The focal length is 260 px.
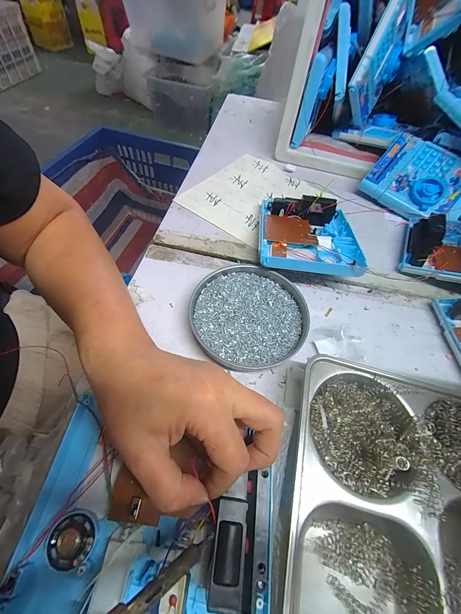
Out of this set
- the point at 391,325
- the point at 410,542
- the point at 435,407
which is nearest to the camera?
the point at 410,542

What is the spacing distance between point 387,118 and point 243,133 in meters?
0.301

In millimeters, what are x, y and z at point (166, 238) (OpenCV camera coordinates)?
(-93, -99, 376)

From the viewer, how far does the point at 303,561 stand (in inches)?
7.88

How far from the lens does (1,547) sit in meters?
0.193

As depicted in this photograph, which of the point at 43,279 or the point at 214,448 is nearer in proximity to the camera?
the point at 214,448

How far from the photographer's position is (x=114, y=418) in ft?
0.516

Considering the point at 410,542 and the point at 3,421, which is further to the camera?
the point at 3,421

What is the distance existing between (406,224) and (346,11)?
36.2cm

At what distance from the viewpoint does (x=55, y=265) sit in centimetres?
24.4

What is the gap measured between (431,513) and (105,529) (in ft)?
0.789

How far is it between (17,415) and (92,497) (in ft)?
0.508

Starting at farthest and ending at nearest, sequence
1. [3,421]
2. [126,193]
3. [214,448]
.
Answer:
[126,193], [3,421], [214,448]

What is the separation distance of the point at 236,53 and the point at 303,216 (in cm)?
216.7

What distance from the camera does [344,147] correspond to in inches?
21.09

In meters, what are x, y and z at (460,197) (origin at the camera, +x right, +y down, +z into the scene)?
(0.369, -0.175, 0.415)

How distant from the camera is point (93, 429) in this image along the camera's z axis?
0.701 feet

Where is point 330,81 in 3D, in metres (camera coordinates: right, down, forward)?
(0.177, -0.398, 0.456)

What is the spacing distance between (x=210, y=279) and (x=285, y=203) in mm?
184

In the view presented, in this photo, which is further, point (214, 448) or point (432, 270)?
point (432, 270)

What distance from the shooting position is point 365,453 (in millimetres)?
217

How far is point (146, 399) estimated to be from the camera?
15.5 centimetres

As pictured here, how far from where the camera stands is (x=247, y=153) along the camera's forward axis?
537 mm
